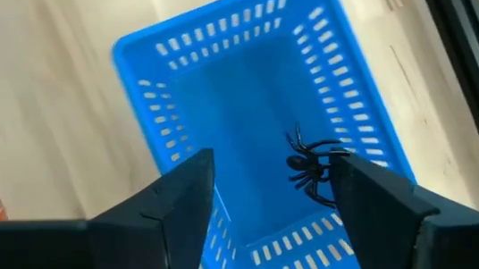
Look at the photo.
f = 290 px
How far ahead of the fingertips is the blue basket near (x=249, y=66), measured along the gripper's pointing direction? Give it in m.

0.099 meters.

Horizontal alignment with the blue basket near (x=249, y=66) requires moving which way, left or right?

Left.

